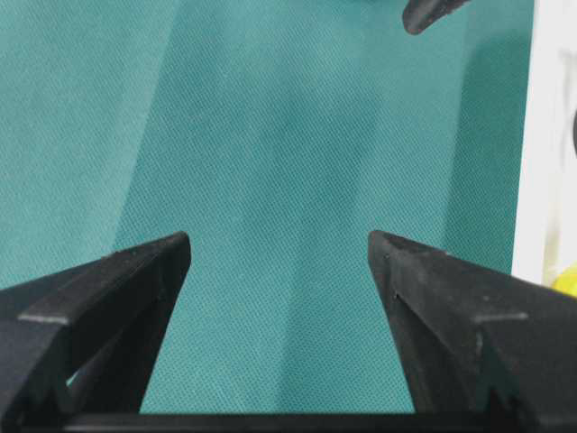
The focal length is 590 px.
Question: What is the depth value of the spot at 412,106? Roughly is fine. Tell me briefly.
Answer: About 0.26 metres.

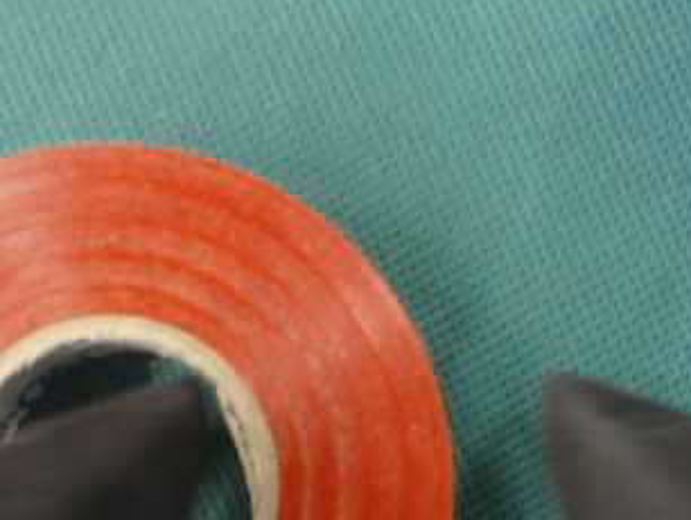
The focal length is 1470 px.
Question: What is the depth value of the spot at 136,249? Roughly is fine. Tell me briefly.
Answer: About 0.16 metres.

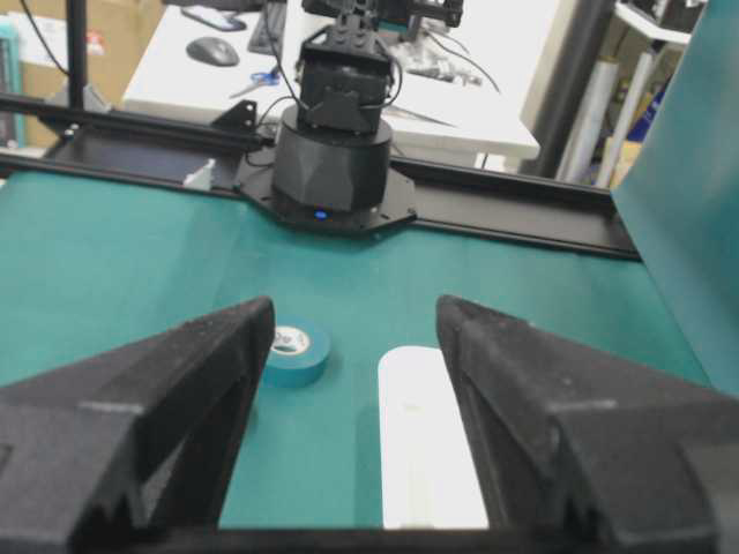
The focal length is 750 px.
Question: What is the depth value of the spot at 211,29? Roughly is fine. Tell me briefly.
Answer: About 1.67 metres.

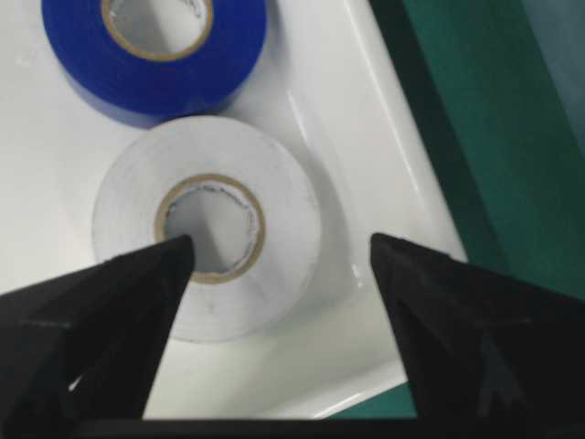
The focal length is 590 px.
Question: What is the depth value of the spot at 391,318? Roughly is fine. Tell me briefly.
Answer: About 0.14 metres.

